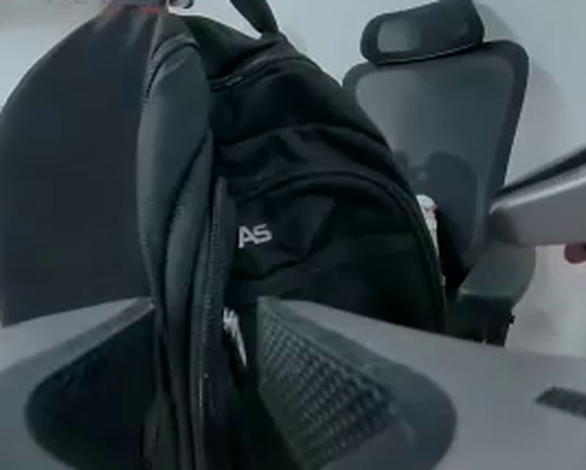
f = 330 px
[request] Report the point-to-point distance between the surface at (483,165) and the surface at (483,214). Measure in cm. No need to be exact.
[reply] 11 centimeters
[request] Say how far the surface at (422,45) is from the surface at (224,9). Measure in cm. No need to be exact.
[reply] 131 centimeters
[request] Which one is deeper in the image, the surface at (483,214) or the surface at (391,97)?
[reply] the surface at (391,97)
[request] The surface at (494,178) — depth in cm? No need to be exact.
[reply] 74 centimeters
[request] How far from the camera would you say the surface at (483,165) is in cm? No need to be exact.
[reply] 75 centimeters
